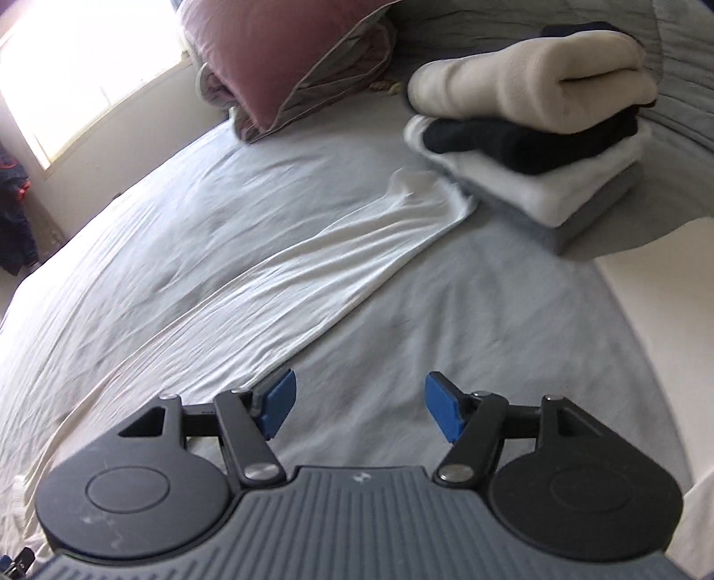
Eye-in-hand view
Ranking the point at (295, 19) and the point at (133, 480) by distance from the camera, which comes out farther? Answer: the point at (295, 19)
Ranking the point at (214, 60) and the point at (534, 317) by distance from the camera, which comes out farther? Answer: the point at (214, 60)
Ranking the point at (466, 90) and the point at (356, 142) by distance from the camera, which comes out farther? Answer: the point at (356, 142)
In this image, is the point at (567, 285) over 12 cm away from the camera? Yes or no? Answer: yes
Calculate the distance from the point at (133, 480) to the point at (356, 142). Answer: about 51.0 cm
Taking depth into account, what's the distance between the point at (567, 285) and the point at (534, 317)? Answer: about 4.0 cm
